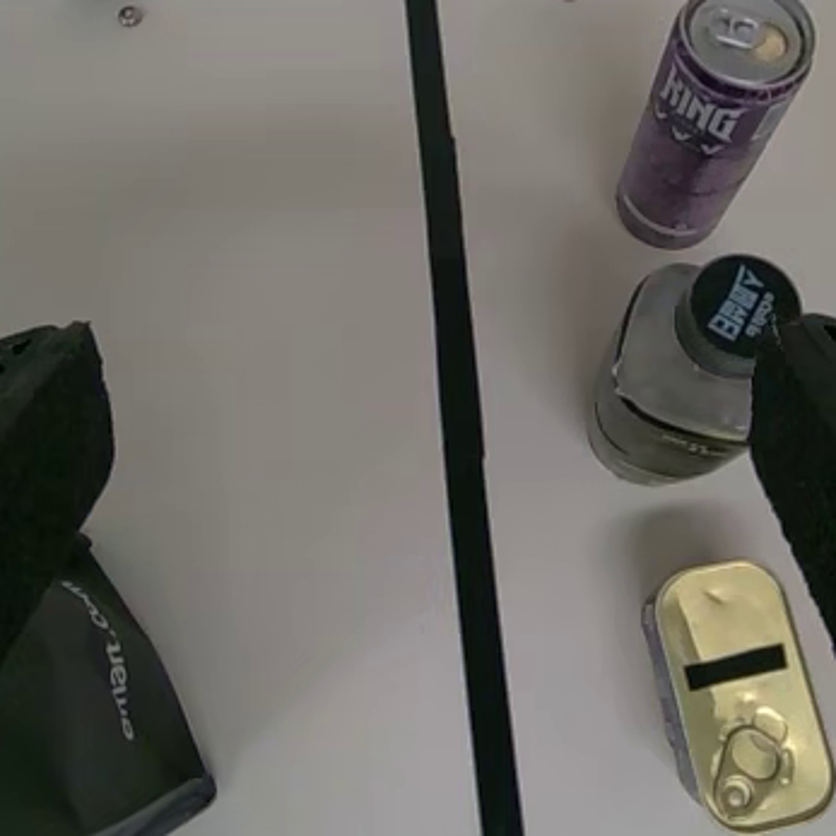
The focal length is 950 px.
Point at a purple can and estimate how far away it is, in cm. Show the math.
Position in the image: (709, 119)
Edges: (653, 84), (767, 141)
Size in the image = √((767 − 653)² + (141 − 84)²) = 127 px
Physical size ≈ 5.4 cm
Depth = focal length × physical size ÷ size in the image = 950 × 5.4 ÷ 127 = 40.4 cm
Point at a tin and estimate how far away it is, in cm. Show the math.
Position in the image: (738, 692)
Edges: (666, 714), (808, 679)
Size in the image = √((808 − 666)² + (714 − 679)²) = 146 px
Physical size ≈ 6.0 cm
Depth = focal length × physical size ÷ size in the image = 950 × 6.0 ÷ 146 = 39.0 cm
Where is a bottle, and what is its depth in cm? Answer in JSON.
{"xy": [675, 386], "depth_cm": 34.0}
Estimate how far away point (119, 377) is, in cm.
46.3
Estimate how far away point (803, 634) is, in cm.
43.4
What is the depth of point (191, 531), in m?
0.437
